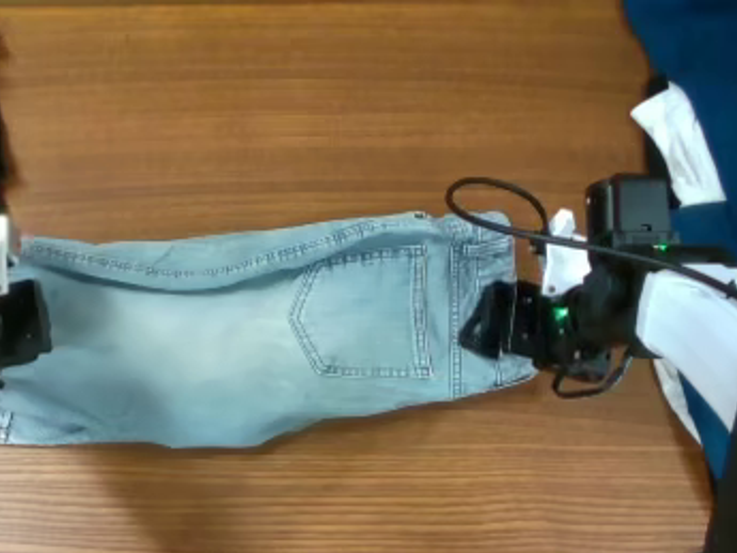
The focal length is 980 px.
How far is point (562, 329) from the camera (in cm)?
79.9
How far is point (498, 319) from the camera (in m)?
0.84
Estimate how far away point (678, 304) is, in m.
0.61
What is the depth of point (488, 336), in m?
0.84
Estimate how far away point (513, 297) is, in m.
0.83
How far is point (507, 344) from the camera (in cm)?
82.5
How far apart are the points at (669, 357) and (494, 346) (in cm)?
22.6
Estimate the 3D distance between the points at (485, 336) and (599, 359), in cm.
10.2
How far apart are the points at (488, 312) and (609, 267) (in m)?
0.17
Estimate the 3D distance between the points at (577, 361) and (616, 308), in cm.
16.2
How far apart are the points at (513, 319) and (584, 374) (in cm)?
8.8
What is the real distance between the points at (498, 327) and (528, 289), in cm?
4.1
